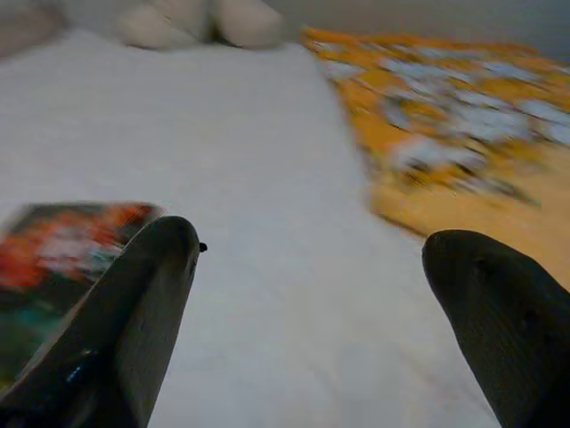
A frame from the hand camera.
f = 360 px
Give me the depth of pixel column 306, row 313. Answer in centimetres. Reply in plain English. -> The camera depth at pixel column 306, row 313 is 30.4 cm.
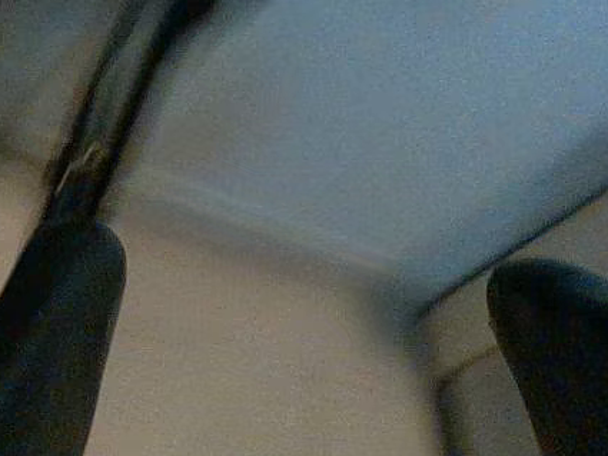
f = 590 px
Give me the depth of pixel column 389, row 116. Answer in centimetres. Reply in plain English. -> The camera depth at pixel column 389, row 116 is 78.9 cm.
